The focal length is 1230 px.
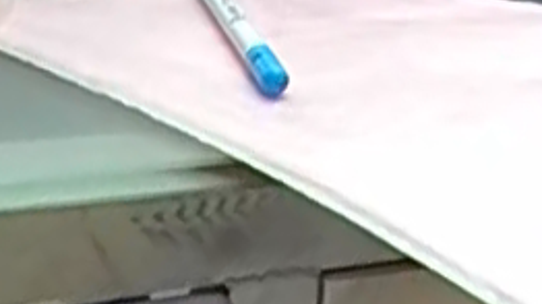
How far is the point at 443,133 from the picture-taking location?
14.20 inches

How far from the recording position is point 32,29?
445mm

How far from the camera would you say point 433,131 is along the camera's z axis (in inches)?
14.23

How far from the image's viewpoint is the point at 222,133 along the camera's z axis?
0.349m

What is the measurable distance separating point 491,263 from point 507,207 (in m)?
0.030

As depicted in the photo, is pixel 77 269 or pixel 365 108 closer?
pixel 77 269

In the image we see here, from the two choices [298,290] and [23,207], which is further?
[298,290]

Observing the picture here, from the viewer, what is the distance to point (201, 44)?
0.433 metres

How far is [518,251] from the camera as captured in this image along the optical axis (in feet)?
0.983

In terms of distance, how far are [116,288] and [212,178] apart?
0.132 feet

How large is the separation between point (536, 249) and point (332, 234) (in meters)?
0.074

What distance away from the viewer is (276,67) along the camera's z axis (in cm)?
38.4

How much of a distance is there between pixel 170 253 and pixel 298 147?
0.046 m

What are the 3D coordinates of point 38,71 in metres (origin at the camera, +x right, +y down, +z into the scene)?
(-0.076, -0.026, 0.406)

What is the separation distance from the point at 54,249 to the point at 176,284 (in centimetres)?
3.7

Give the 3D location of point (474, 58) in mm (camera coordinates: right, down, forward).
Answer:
(71, -32, 431)

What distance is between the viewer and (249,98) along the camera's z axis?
0.379m

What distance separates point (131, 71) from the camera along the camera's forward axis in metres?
0.402

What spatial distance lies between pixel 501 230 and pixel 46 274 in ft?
0.396

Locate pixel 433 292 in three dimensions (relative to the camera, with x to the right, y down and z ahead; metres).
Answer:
(0.051, 0.044, 0.382)
